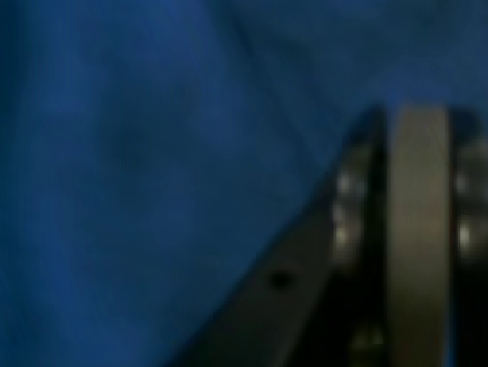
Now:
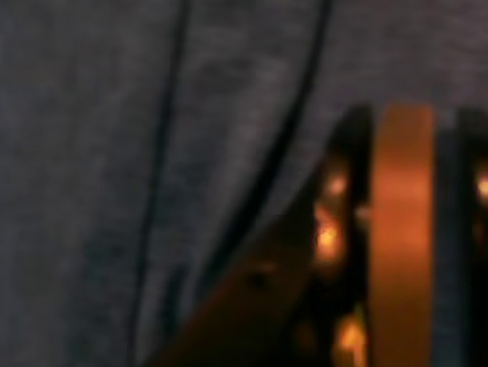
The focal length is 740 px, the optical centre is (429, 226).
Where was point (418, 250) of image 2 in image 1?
moved
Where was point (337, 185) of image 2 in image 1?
on the gripper
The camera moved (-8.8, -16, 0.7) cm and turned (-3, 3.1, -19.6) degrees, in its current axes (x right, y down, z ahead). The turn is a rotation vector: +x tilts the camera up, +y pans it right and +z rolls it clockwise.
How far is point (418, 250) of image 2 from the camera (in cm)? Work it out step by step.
Match in image 1: it moved, so can't triangulate
Depth ≈ 9.3 cm
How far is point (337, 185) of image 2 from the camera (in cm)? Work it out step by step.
Match in image 1: it moves with the camera, so can't triangulate
Depth ≈ 9.5 cm
